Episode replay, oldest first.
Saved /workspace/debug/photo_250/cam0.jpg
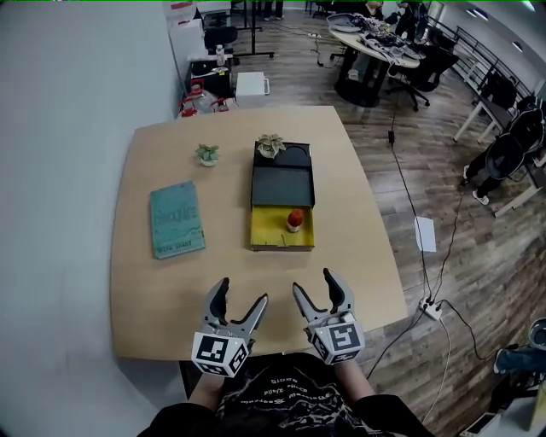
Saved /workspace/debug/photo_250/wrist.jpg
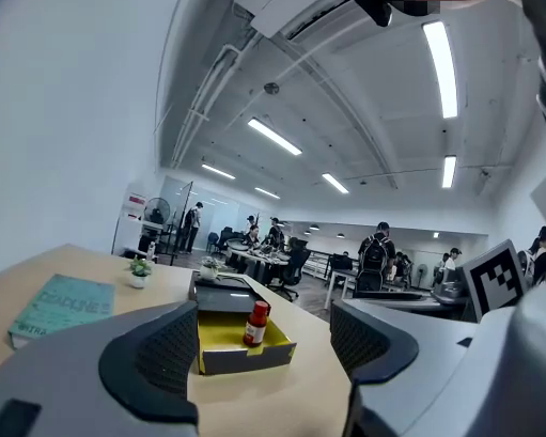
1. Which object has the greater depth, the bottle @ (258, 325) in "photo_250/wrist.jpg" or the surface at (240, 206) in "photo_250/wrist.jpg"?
The surface at (240, 206) in "photo_250/wrist.jpg"
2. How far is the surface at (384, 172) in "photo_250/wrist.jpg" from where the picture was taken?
3.87 m
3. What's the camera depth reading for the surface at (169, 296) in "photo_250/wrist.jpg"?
0.44 m
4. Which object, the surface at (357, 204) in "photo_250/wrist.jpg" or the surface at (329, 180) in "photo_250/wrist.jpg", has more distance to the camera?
The surface at (357, 204) in "photo_250/wrist.jpg"
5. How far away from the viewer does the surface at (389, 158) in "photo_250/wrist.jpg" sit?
3.37 m
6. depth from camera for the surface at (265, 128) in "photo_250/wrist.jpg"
2.59 m
